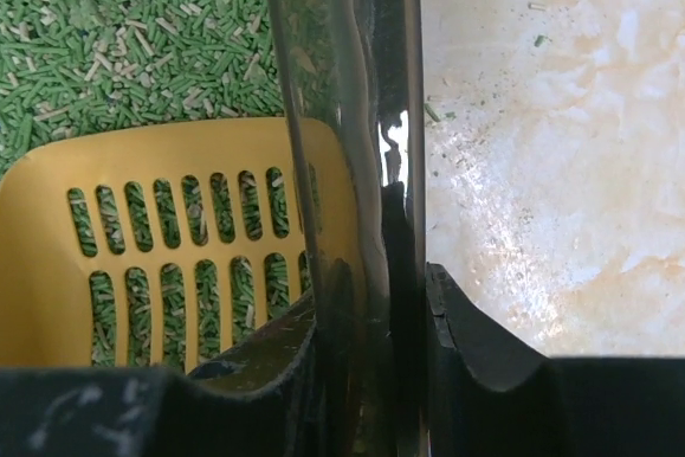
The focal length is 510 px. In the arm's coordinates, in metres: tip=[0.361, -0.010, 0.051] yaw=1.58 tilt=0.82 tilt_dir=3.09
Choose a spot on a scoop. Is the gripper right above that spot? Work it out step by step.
Scoop: pixel (31, 269)
Spot straight below the gripper: (390, 270)
Error right in the picture ≈ -0.107 m
Error up in the picture ≈ -0.001 m
Picture right, in the arm's axes = (cos(yaw), sin(yaw)) = (cos(1.58), sin(1.58)) = (-0.009, 1.000)
Picture up, in the arm's axes = (-sin(yaw), cos(yaw)) = (-1.000, -0.009)
Move = error right · picture right + error up · picture up = -0.107 · (-0.009, 1.000) + (-0.001) · (-1.000, -0.009) = (0.002, -0.107) m
Target = tip + move = (0.361, -0.010) + (0.002, -0.107) = (0.363, -0.117) m
Length of the move = √(0.002² + (-0.107)²) = 0.107 m
Lined up (within 0.02 m)? 0.107 ≥ 0.02, so no
